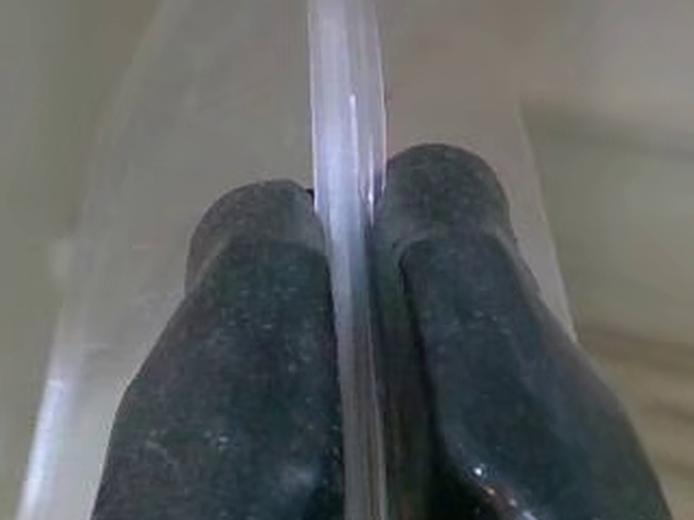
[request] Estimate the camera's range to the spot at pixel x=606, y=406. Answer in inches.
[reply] That's 2.5 in.
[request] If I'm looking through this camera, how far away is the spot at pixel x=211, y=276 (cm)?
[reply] 7.2 cm from the camera.
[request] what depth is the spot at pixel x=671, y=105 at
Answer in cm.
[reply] It's about 39.1 cm away.
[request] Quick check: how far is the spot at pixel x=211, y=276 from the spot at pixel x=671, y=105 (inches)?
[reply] That's roughly 14.2 in.
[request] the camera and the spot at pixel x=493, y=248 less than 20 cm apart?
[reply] Yes
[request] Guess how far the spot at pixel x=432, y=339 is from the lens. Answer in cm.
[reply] Around 6.7 cm.
